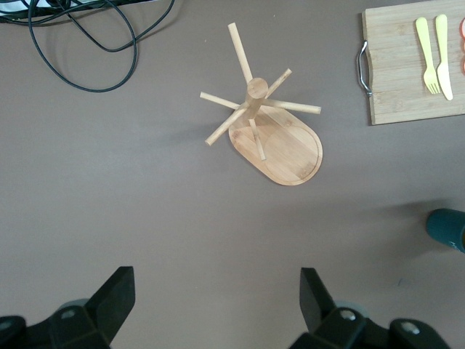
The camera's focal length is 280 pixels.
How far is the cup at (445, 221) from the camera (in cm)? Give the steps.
Actual size ≈ 7.4 cm
Edge pixels: (445, 209), (445, 244)
Apparent size = 244 − 209 = 35 px
Distance = focal length × actual size ÷ apparent size = 280 × 7.4 ÷ 35 = 59.2 cm
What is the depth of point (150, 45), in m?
0.60
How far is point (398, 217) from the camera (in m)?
0.62
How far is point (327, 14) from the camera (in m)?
0.60
